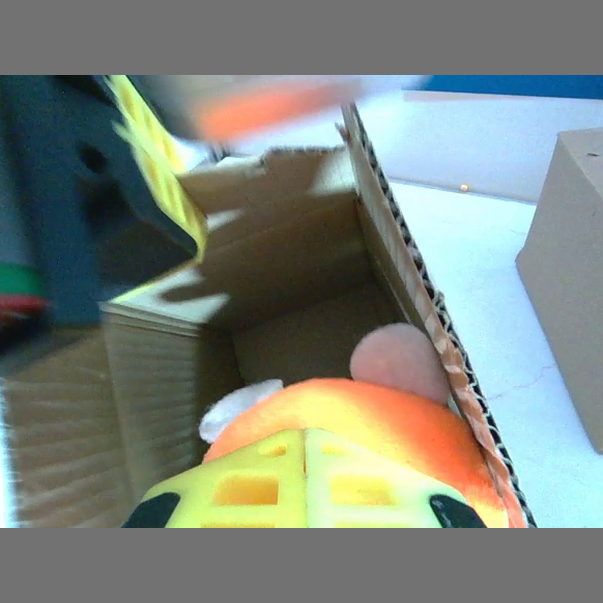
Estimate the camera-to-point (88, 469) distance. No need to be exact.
0.15 metres
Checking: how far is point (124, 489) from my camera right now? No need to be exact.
0.17 metres
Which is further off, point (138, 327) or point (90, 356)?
point (138, 327)
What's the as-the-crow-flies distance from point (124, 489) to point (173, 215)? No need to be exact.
0.13 metres
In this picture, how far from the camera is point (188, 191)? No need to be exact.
0.13 metres
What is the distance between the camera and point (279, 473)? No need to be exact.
0.07 metres
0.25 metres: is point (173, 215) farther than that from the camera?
no
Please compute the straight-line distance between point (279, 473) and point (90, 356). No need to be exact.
0.14 metres
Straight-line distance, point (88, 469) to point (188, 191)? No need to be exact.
0.11 metres
